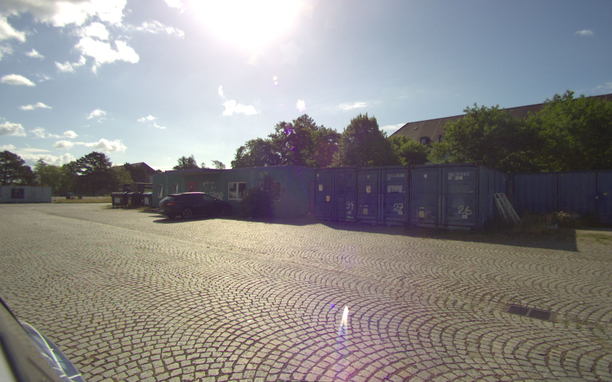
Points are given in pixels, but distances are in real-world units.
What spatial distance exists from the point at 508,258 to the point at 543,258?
2.65ft

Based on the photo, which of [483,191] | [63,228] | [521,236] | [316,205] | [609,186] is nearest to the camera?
[521,236]

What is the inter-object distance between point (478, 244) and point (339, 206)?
22.7 ft

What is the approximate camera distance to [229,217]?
19778 mm

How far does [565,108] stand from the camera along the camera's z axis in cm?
2655

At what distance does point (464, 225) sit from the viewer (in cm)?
1181

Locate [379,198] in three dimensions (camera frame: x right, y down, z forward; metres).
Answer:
(3.46, 0.36, 14.08)

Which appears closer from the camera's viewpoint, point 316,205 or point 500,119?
point 316,205

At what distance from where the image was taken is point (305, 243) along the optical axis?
9.95 metres

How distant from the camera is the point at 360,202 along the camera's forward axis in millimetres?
14693

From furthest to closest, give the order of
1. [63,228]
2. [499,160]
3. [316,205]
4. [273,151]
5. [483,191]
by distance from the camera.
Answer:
[273,151], [499,160], [316,205], [63,228], [483,191]

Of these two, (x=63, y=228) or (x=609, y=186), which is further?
(x=609, y=186)

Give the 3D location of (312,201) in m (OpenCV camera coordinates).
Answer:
(0.68, 0.74, 19.99)

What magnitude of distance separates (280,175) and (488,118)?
796 inches

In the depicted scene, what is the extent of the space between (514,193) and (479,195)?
704cm

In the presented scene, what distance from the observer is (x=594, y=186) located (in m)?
14.8

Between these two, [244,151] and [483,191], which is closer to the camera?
[483,191]

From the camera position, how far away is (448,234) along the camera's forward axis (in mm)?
11771

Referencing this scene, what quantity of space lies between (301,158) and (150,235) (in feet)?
126

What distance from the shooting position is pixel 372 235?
37.5 feet

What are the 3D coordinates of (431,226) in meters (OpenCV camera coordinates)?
(5.17, 1.41, 12.62)

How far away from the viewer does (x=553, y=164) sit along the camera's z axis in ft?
86.7

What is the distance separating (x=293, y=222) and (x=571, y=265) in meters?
11.2
